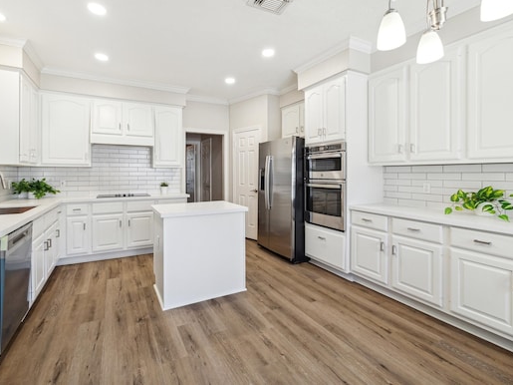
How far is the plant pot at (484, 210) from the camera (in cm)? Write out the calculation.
Edge pixels: (474, 212), (494, 213)
Actual size ≈ 16.8 cm
Size in pixels = √((494 − 474)² + (213 − 212)²) = 20 px
Focal length ≈ 260 px
Distance = focal length × actual size / size in pixels = 260 × 16.8 / 20 = 218.4 cm
